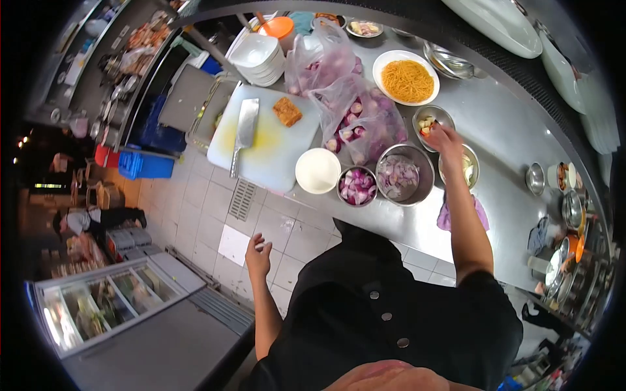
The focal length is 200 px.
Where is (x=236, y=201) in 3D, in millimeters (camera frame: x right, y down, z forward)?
(-770, 30, 1716)

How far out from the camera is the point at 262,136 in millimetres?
677

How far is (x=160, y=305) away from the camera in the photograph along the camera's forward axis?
101.1cm

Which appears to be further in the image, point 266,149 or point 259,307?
point 266,149

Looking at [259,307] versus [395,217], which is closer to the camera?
[259,307]

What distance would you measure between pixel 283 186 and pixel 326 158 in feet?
0.577

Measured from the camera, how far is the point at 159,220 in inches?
73.75

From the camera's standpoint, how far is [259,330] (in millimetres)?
432

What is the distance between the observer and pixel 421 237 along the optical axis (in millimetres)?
777

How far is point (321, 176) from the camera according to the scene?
25.54 inches

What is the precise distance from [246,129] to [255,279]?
0.519m

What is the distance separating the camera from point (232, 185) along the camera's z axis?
1.727 m

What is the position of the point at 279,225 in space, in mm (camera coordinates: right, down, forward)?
(-346, 232, 1647)

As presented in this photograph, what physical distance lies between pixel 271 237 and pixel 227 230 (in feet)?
1.479

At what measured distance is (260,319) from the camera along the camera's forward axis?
0.446 meters

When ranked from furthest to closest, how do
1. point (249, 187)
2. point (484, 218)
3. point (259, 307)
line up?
1. point (249, 187)
2. point (484, 218)
3. point (259, 307)

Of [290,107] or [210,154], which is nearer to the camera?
[290,107]

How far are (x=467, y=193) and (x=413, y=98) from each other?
407 mm

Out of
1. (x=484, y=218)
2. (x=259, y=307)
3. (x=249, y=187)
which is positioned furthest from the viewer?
(x=249, y=187)

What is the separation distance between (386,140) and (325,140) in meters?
0.194

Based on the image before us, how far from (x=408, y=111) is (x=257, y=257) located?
679 mm

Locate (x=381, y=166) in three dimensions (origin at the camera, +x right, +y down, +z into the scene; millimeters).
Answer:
(203, -105, 648)

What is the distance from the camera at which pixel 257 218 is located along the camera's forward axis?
1.670 m
